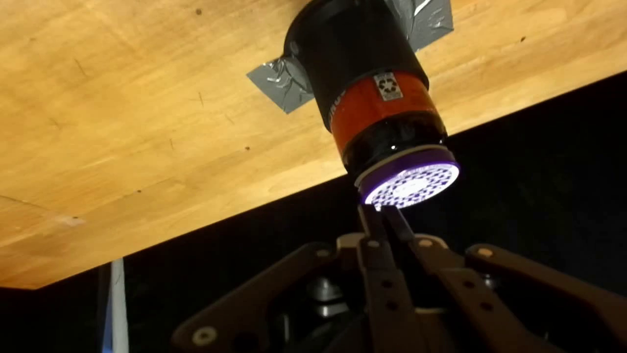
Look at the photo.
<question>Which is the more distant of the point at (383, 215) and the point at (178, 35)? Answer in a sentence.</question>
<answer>Between the point at (383, 215) and the point at (178, 35), the greater distance from the camera belongs to the point at (178, 35).</answer>
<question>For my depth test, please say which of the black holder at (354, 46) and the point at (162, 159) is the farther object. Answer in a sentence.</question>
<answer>Comparing the black holder at (354, 46) with the point at (162, 159), the object at greater depth is the point at (162, 159).</answer>
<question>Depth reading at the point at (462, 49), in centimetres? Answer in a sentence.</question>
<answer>The distance between the lens and the point at (462, 49) is 33.6 centimetres.</answer>
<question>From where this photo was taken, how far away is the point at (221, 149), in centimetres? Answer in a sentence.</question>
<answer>The range from the camera to the point at (221, 149) is 37.8 centimetres.</answer>
